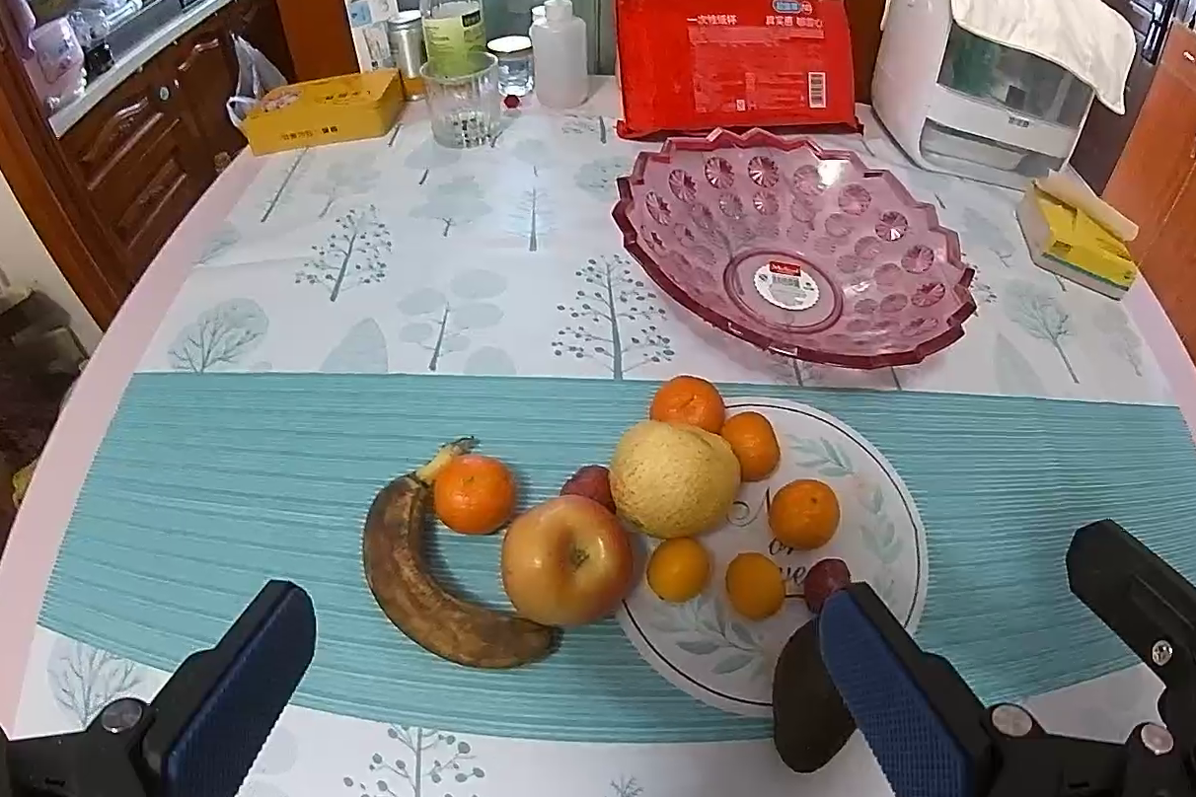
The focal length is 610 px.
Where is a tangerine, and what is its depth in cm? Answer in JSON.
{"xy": [474, 488], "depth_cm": 32.0}
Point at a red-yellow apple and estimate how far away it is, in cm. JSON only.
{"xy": [566, 559], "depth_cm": 27.8}
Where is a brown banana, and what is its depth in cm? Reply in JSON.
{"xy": [463, 631], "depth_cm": 28.1}
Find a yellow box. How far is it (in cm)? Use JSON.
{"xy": [358, 106], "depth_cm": 58.8}
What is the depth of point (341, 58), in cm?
69.4
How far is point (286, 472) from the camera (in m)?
0.368
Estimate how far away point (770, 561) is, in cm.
30.4
